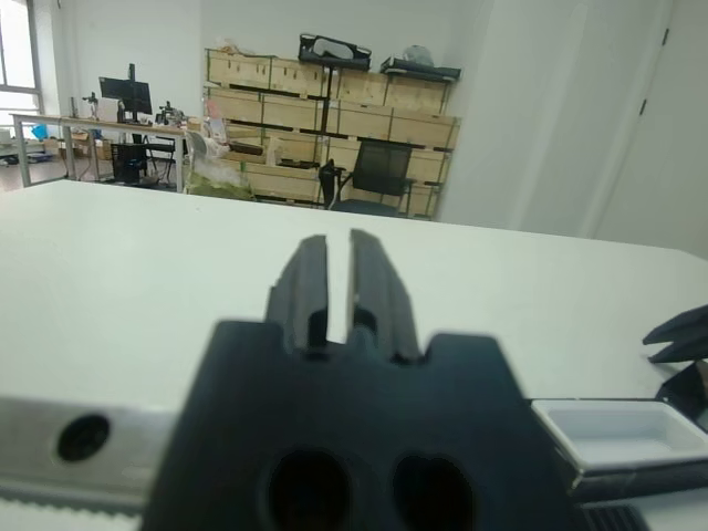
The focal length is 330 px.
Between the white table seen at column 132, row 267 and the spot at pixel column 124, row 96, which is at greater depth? the spot at pixel column 124, row 96
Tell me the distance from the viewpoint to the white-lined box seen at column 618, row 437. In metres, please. 0.187 m
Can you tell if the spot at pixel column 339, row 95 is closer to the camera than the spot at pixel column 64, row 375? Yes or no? no
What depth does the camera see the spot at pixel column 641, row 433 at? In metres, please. 0.189 m
